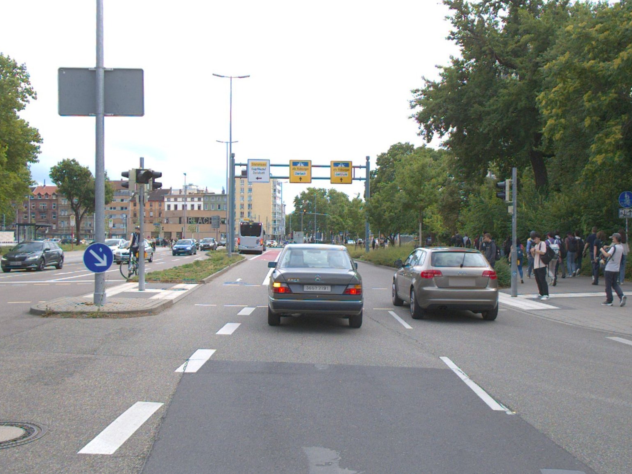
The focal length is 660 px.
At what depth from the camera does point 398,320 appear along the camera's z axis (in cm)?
1292

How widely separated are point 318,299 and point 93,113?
21.6 feet

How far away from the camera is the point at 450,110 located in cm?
3929

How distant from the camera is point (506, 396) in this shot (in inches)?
262

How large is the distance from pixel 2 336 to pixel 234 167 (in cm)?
4264

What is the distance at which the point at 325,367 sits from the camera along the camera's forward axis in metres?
7.90

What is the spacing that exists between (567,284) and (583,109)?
249 inches

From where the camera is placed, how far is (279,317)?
11.3m

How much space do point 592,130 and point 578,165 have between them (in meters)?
3.81

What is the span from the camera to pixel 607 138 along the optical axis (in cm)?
2364

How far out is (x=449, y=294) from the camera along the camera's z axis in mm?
12548

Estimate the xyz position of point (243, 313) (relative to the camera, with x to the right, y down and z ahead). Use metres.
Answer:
(-1.46, 1.47, 13.36)

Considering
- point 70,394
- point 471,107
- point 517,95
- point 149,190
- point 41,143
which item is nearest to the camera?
point 70,394

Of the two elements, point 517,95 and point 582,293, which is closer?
point 582,293

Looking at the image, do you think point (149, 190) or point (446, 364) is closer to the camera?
point (446, 364)

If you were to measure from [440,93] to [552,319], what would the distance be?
2913 centimetres

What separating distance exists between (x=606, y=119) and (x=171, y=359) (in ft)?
84.6

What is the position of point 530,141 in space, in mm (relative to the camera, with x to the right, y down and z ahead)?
(12003, -5100, 36885)

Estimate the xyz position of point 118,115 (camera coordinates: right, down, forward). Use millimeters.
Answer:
(-4103, -2419, 13804)

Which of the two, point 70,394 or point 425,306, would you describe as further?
point 425,306

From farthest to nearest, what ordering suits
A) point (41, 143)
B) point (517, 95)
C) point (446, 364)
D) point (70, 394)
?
point (41, 143) → point (517, 95) → point (446, 364) → point (70, 394)

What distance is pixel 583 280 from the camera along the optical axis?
23.2 m

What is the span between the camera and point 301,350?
9.01 meters
